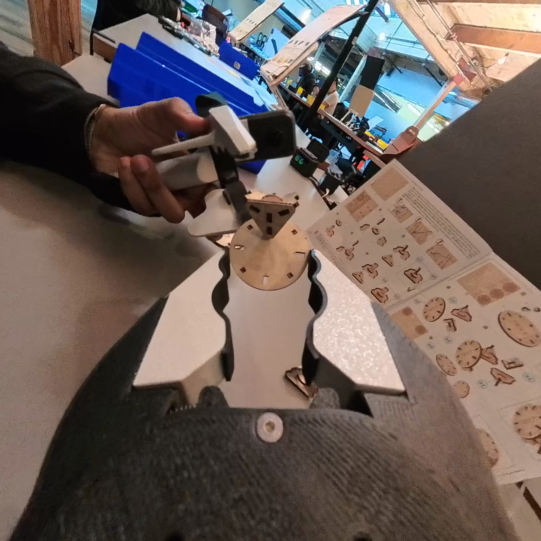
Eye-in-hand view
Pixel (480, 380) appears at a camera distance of 23.3 centimeters.
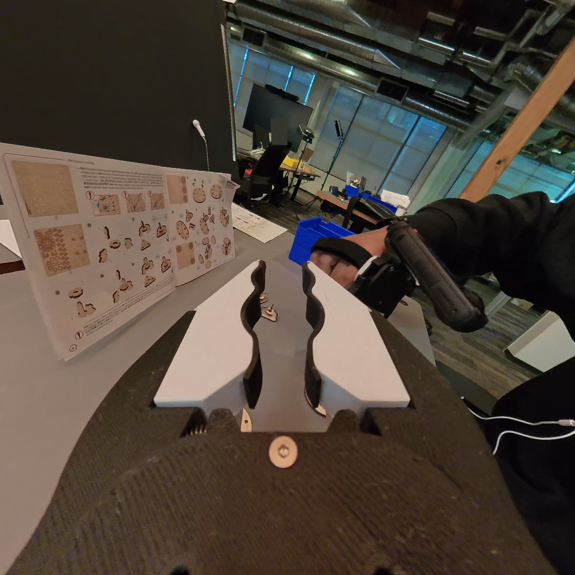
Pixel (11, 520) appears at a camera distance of 14.3 centimeters.
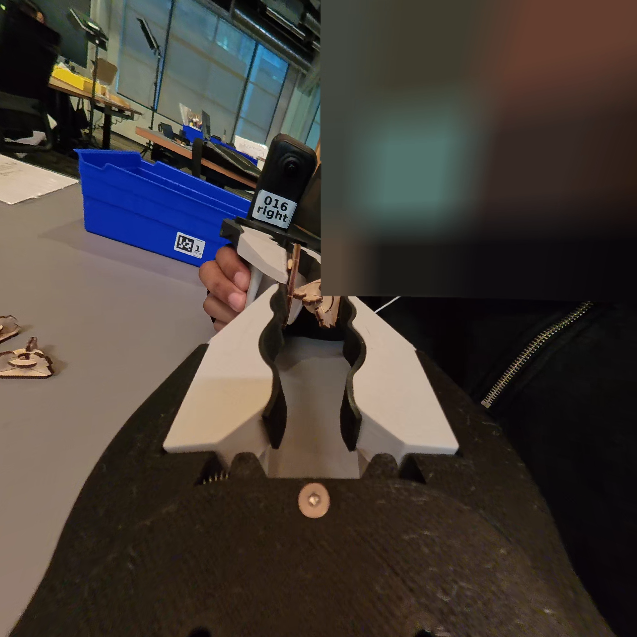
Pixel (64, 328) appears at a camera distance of 22.6 centimeters.
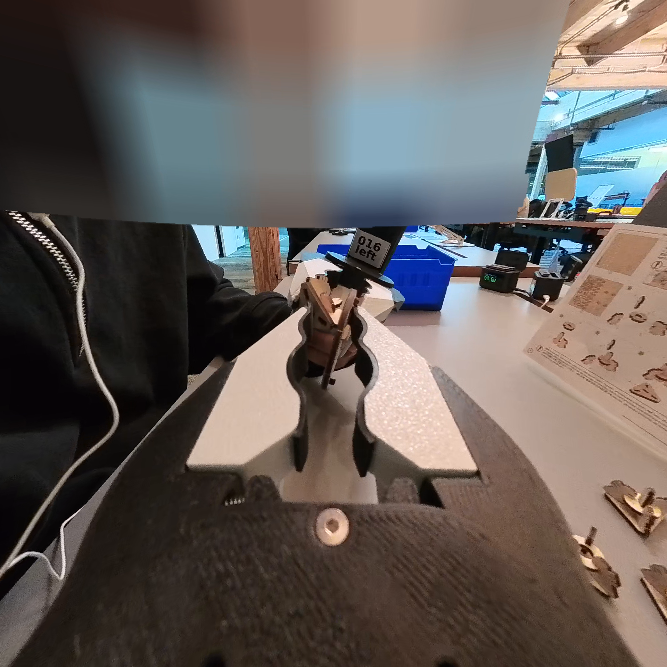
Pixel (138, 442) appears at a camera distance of 25.3 centimeters.
